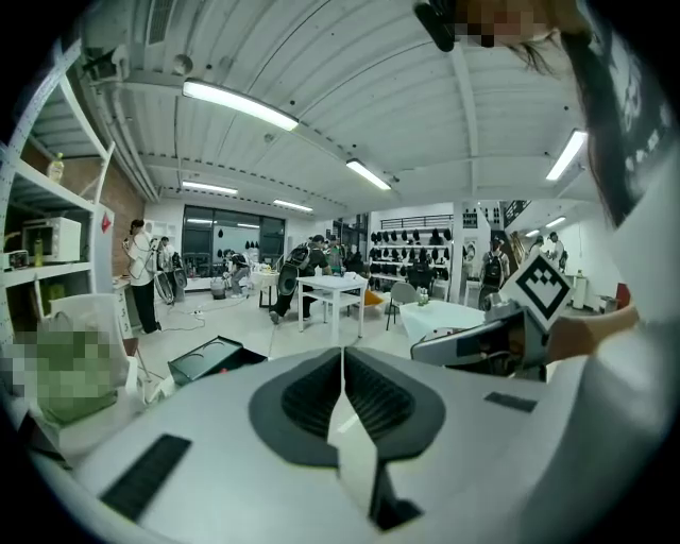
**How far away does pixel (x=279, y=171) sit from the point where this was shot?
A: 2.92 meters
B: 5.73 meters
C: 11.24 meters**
A

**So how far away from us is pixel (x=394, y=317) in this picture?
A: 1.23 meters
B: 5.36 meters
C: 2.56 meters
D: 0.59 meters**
C

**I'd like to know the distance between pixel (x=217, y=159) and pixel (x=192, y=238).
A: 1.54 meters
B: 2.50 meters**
B

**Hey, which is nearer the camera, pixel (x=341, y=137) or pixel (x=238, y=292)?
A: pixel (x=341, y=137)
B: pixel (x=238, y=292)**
A

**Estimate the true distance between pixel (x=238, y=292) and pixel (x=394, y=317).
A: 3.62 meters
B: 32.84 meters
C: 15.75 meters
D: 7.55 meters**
A

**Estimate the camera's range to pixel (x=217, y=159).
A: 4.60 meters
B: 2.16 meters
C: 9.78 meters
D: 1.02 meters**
B

